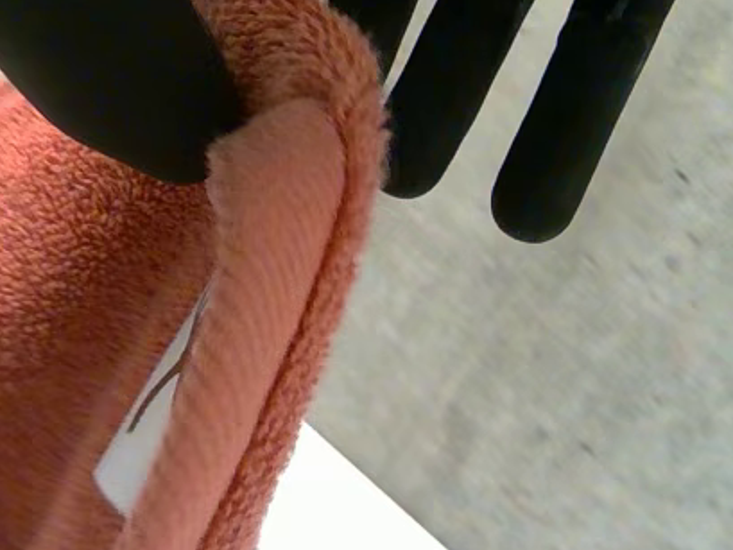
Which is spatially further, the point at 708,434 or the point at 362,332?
the point at 362,332

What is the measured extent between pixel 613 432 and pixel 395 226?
29.7 cm

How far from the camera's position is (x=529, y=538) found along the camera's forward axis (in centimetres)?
70.9

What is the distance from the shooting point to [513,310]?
0.724 meters

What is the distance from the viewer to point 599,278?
68.9 centimetres

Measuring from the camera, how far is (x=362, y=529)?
0.692 m

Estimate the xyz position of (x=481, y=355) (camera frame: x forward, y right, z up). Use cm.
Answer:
(73.7, 11.5, -8.1)

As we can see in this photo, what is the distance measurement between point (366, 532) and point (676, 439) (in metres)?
0.292

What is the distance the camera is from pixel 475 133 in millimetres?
745

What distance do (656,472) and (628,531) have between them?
0.060 metres

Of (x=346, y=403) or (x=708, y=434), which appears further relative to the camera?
(x=346, y=403)

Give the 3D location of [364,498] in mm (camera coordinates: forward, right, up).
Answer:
(737, -3, -226)

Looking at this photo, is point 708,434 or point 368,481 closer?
point 708,434

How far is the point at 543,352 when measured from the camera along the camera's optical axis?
0.710 m

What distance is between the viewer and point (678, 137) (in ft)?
2.168

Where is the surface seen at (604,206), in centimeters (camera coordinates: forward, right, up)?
(68.7, 22.6, 6.6)

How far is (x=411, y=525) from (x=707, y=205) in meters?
0.417

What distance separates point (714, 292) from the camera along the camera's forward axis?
2.117 ft

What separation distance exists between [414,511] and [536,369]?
19.8cm

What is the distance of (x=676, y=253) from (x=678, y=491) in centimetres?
20.9

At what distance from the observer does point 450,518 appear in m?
0.744
